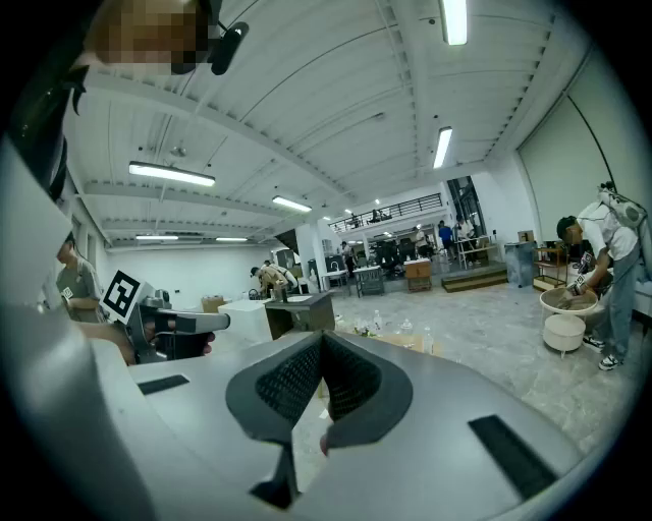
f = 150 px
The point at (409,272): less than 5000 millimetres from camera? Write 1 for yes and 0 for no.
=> 1
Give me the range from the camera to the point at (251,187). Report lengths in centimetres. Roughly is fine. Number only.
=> 274
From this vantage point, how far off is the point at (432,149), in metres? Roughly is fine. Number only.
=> 2.17
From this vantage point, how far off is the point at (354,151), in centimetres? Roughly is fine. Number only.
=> 224
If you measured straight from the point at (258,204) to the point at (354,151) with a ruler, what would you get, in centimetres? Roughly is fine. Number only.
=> 253
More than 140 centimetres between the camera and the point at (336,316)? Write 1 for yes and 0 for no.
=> 1
